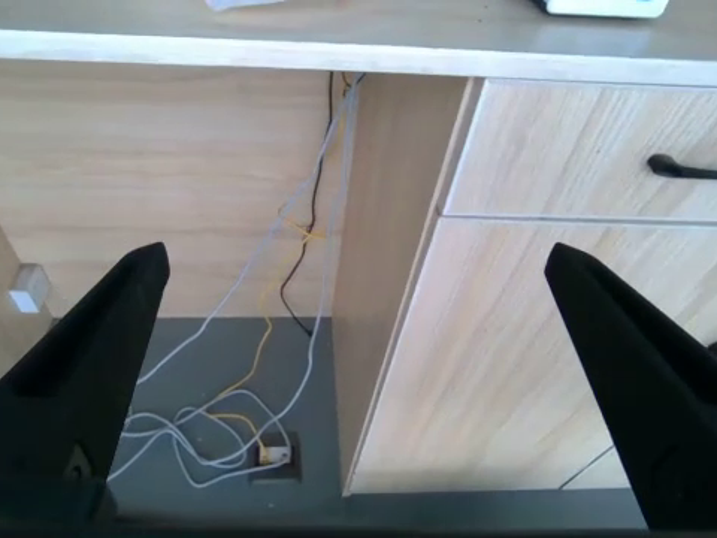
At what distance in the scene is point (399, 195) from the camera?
1.869ft

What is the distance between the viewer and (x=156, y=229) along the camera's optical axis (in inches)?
42.55

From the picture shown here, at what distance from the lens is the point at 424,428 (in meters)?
0.749

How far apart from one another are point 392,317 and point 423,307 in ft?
0.288

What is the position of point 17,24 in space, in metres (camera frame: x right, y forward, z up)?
(-0.200, 0.287, 0.143)

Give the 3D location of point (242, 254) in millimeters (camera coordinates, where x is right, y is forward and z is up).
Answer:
(-266, 1157, 33)

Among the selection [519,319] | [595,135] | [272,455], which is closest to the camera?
[595,135]

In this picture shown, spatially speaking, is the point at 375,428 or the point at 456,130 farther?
the point at 375,428

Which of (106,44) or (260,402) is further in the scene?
(260,402)

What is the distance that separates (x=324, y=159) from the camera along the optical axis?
0.973m

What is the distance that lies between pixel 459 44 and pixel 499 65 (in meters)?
0.029

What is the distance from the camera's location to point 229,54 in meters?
0.297

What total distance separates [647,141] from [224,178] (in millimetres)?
782

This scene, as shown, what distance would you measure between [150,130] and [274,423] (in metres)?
0.681

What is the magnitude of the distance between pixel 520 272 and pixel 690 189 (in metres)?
0.145

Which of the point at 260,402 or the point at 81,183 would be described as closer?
the point at 81,183

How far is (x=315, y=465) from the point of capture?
1111 millimetres

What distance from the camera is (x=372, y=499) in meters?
1.005

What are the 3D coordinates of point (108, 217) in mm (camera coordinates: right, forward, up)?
(-532, 1050, 110)

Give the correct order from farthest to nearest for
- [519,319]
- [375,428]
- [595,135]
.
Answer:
[375,428], [519,319], [595,135]

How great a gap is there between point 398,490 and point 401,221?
2.050ft

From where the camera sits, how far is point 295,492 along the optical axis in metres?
1.073

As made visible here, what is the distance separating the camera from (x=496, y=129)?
1.185 ft
